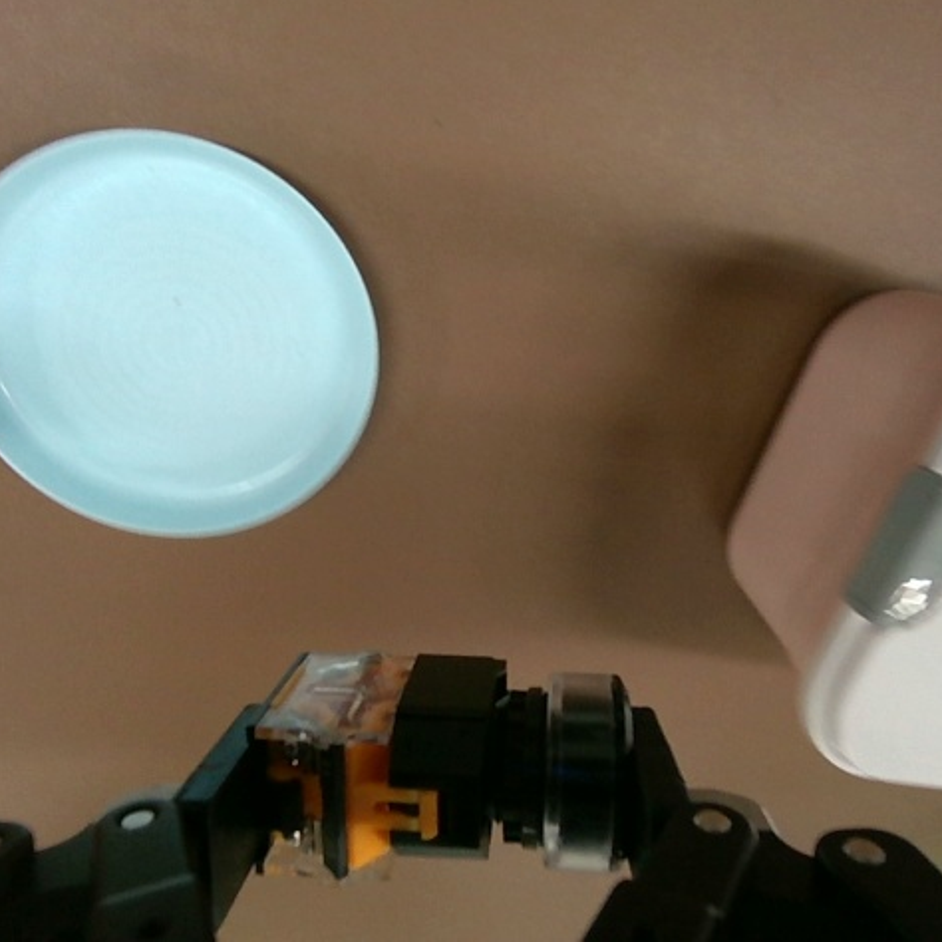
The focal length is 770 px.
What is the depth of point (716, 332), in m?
0.416
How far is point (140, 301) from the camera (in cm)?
34.8
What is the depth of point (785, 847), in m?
0.116
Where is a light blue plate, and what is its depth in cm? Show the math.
Location: (159, 336)
Opposite edges: (19, 471), (297, 193)
Size in the image = √((297 - 19)² + (471 - 193)²) = 393 px
Actual size ≈ 18.4 cm
Depth = focal length × actual size / size in the image = 770 × 18.4 / 393 = 36.1 cm
